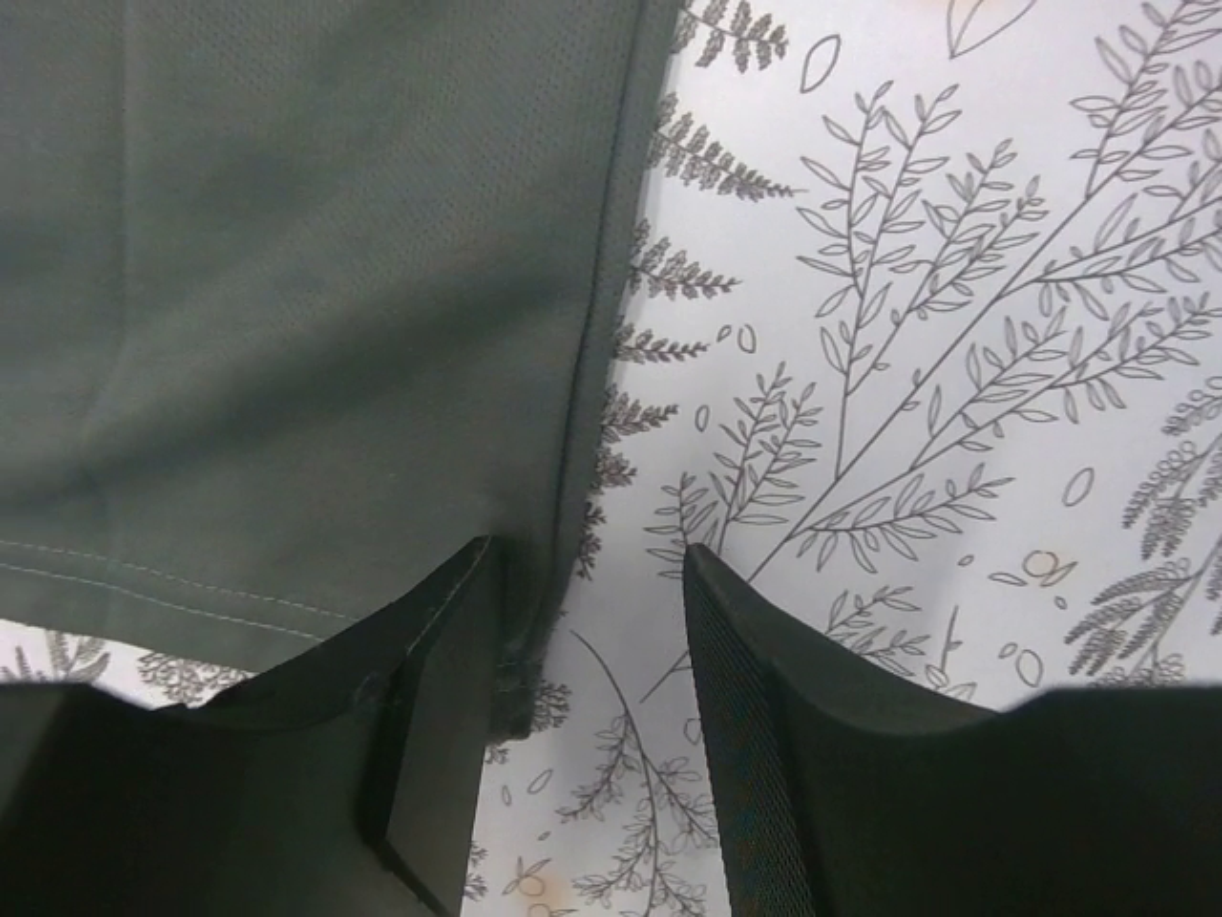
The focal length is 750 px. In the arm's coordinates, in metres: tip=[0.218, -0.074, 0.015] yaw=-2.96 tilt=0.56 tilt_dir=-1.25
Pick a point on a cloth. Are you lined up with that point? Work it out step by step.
Cloth: pixel (1062, 568)
Going straight down, the gripper lands at: (591, 546)
Offset right in the image ~ 0.093 m
Offset up in the image ~ 0.000 m
Image right, in the arm's axes = (cos(yaw), sin(yaw)) = (cos(-2.96), sin(-2.96)) = (-0.984, -0.181)
Image up, in the arm's axes = (-sin(yaw), cos(yaw)) = (0.181, -0.984)
Move = offset right * image right + offset up * image up = 0.093 * (-0.984, -0.181) + 0.000 * (0.181, -0.984) = (-0.092, -0.017) m
Target = tip + move = (0.218, -0.074) + (-0.092, -0.017) = (0.126, -0.091) m
Distance to move = sqrt((-0.092)**2 + (-0.017)**2) = 0.094 m
Lined up (within 0.02 m)? 0.094 >= 0.02, so no
